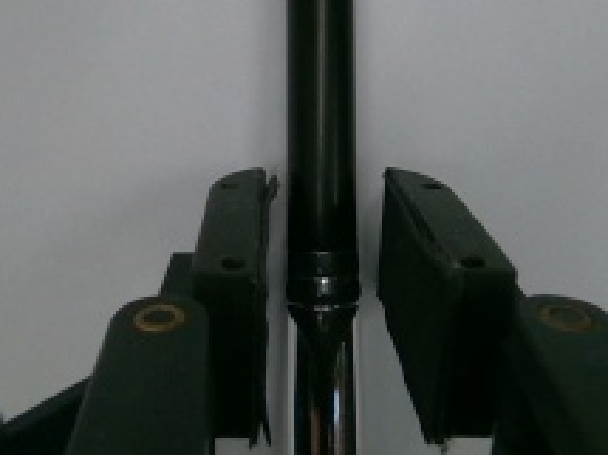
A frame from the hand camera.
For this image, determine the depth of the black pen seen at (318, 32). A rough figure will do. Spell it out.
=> Ninety-two millimetres
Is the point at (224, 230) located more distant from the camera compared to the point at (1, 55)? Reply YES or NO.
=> NO
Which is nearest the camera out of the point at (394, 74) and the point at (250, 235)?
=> The point at (250, 235)
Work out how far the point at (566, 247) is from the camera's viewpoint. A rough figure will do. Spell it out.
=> One hundred seventeen millimetres
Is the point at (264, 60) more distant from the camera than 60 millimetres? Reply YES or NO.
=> YES
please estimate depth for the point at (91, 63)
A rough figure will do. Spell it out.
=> One hundred nine millimetres
